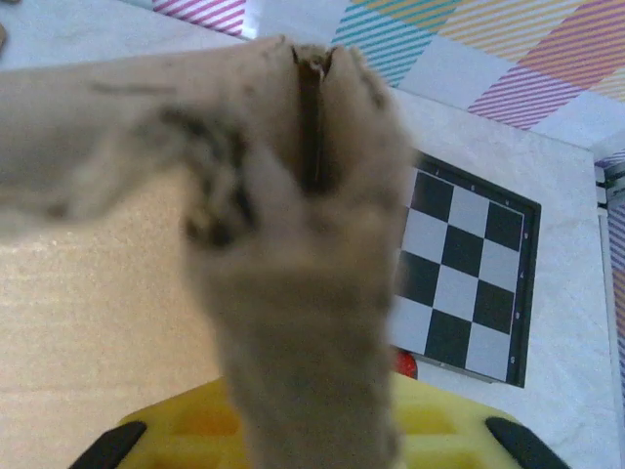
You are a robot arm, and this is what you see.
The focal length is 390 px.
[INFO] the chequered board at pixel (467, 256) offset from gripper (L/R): Right 14.1 cm
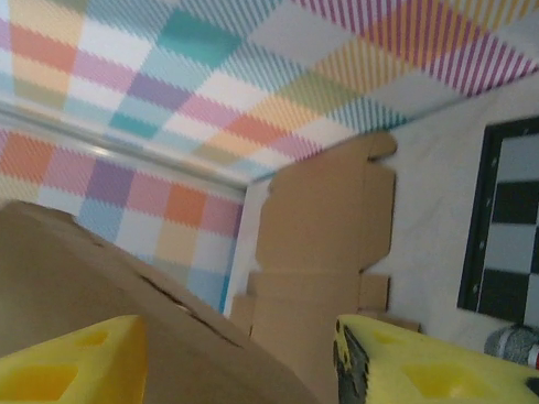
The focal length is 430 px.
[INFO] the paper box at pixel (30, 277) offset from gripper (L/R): Left 7.2 cm
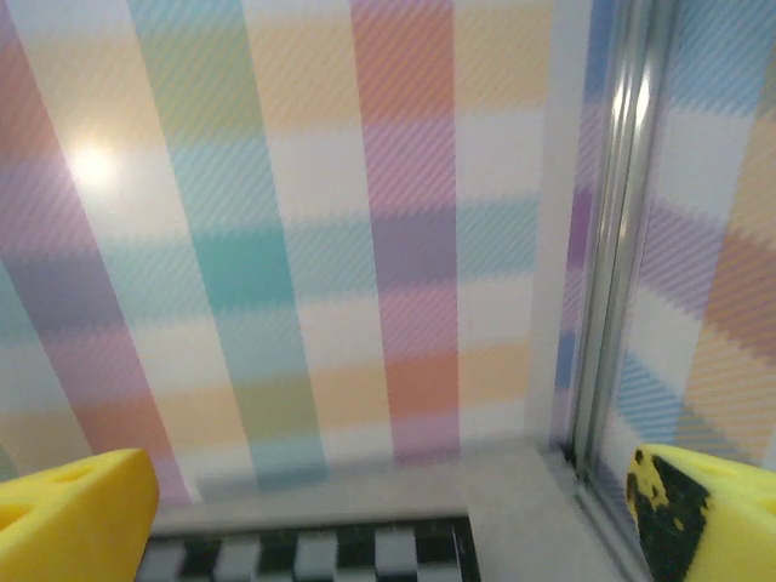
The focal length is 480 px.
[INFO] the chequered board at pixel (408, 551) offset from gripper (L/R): Right 2.3 cm
